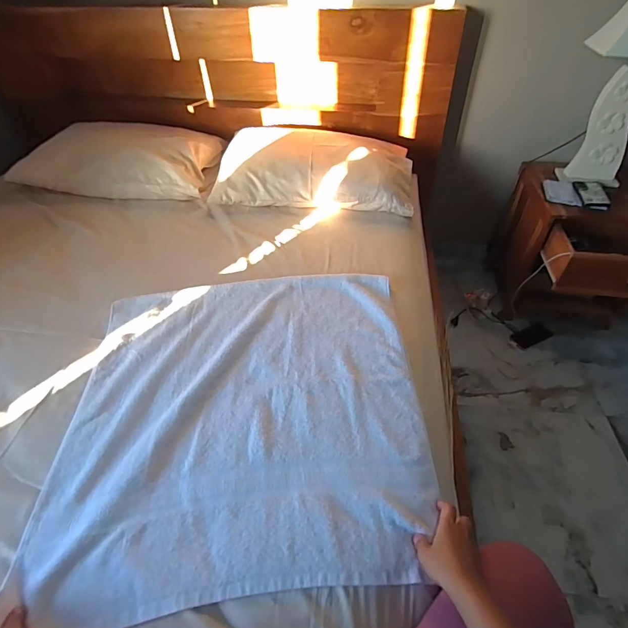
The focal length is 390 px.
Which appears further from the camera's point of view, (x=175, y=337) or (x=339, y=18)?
(x=339, y=18)

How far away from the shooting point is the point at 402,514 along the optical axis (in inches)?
24.05

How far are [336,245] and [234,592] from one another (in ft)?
2.728

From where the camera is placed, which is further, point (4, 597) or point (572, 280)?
point (572, 280)

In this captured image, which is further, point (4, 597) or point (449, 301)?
point (449, 301)

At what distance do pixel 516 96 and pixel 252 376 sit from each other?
142.8cm

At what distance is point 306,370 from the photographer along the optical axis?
79.2 cm

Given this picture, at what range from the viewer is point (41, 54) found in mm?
1401

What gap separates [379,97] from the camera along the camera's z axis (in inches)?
55.45

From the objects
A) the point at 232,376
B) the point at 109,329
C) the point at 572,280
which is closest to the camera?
the point at 232,376

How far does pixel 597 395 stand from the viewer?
131.0 centimetres

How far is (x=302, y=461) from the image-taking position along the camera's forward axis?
66.5 cm

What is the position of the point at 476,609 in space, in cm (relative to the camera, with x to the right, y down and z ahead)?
(18.5, 33.5, 45.0)

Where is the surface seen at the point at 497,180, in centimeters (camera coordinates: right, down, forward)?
(77.8, -56.8, 160.8)

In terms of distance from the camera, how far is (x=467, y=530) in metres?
0.567

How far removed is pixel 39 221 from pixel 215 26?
0.875m

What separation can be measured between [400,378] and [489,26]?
1304 mm

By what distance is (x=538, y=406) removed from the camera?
1334 mm

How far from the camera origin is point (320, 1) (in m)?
1.323

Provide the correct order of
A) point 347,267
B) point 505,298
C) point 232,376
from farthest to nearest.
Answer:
point 505,298, point 347,267, point 232,376

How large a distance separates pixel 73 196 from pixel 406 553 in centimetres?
142.2

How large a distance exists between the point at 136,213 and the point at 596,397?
163.8 centimetres

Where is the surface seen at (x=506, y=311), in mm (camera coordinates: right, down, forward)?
(794, -11, 1586)
